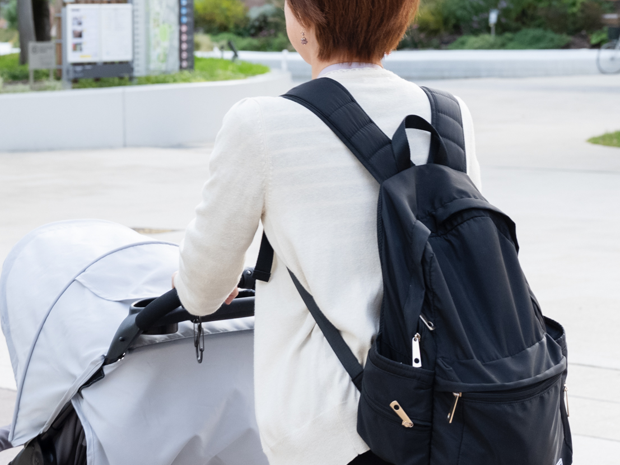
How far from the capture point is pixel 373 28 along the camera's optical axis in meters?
2.62

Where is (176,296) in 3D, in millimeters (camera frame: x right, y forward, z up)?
(-241, 2816, -115)

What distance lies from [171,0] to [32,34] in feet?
9.70

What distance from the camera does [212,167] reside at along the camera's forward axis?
2.55 m

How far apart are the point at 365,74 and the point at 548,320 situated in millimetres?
505

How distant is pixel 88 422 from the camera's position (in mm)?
2884

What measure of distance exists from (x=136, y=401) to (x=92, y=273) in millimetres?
293

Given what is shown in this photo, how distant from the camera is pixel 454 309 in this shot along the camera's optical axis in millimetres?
2323

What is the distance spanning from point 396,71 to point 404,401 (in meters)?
33.5

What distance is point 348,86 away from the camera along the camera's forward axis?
2.59 metres

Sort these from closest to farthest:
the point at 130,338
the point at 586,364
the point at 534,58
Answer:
the point at 130,338, the point at 586,364, the point at 534,58

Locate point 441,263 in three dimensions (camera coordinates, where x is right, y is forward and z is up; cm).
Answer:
(19, 234, -4)

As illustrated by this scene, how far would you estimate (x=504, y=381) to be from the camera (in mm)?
2327

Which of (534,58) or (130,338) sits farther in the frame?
(534,58)

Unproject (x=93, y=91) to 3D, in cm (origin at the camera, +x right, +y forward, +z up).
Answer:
(-289, 2071, 188)

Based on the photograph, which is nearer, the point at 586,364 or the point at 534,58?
the point at 586,364

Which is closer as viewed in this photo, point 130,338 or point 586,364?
point 130,338

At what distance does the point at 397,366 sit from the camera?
2.35m

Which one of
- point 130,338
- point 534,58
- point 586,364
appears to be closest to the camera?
point 130,338

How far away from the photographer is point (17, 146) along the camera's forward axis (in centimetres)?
2047

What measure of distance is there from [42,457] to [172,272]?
1.43 ft

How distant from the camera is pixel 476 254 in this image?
2.36m

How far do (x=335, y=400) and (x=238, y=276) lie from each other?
1.02 feet
